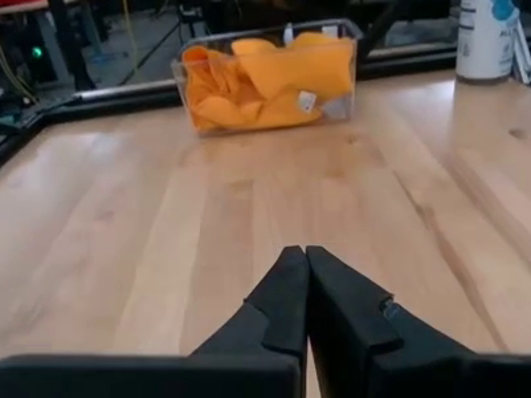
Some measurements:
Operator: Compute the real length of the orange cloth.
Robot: 20.8 cm
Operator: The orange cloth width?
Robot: 10.7 cm
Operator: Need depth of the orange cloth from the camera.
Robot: 54.4 cm
